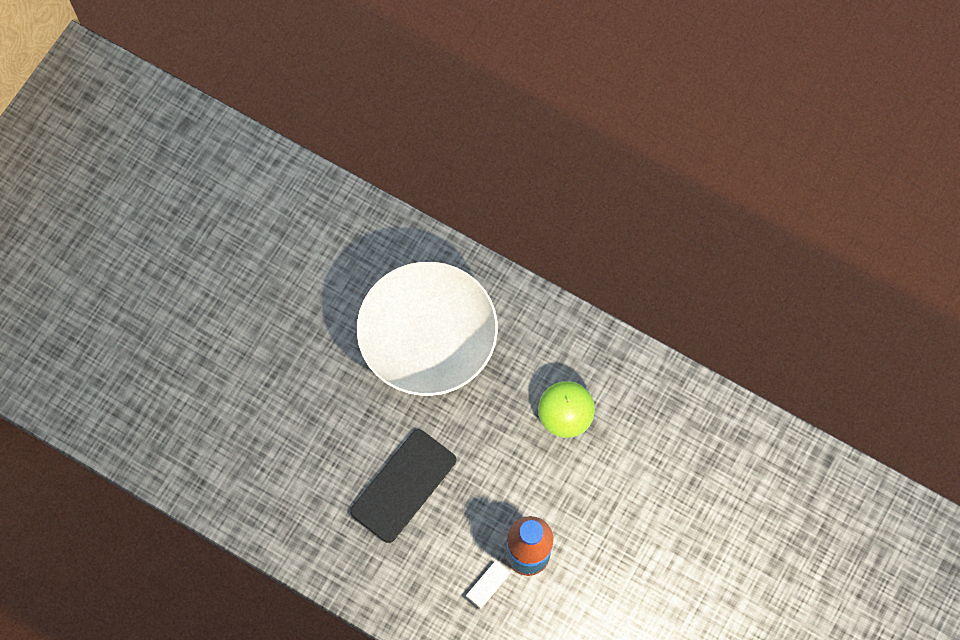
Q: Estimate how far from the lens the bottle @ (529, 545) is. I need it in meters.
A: 2.18 metres
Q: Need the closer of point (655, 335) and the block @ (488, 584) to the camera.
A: the block @ (488, 584)
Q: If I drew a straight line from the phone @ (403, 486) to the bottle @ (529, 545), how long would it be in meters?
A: 0.24 metres
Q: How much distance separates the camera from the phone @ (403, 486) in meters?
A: 2.33 metres
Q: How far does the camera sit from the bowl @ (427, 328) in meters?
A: 2.41 metres
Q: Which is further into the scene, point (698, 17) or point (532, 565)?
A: point (698, 17)
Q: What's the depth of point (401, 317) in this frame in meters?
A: 2.41 metres
